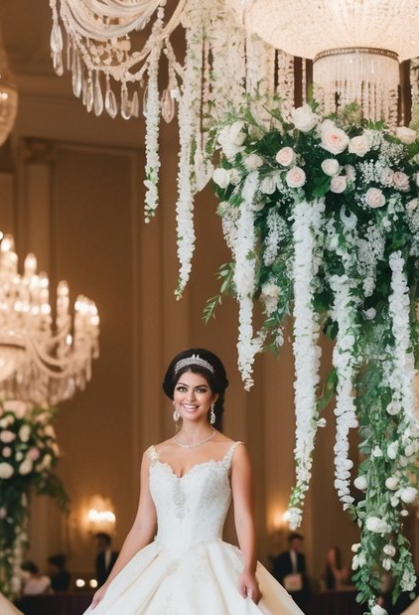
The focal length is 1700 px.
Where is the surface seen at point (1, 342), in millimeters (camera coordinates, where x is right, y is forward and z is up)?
(-1611, 13186, -269)

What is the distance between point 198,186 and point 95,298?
12.5m

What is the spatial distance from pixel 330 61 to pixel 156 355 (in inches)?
500

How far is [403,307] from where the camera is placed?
251 inches

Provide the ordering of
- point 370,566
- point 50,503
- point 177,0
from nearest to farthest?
point 370,566, point 177,0, point 50,503

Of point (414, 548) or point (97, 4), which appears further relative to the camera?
point (414, 548)

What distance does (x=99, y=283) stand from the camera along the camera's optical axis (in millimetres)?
19660

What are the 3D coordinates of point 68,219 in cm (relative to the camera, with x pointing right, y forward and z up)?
(-163, 1961, 102)

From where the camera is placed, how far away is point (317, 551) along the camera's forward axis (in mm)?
20162

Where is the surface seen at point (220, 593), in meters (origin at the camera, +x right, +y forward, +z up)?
(0.04, 5.98, -1.00)

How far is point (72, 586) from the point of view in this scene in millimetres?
18438

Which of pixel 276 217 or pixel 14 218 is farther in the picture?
pixel 14 218

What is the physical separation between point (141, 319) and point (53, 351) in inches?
86.9

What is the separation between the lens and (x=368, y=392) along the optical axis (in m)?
6.52

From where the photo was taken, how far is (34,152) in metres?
19.4

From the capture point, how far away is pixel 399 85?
25.1 feet

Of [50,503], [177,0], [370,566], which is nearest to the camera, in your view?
[370,566]

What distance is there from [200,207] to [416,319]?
46.1 feet

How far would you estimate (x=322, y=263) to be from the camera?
21.4ft

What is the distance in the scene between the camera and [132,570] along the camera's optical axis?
20.3 ft

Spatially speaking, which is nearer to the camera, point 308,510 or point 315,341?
point 315,341

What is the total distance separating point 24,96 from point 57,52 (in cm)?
1219

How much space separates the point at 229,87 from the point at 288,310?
1.25 meters
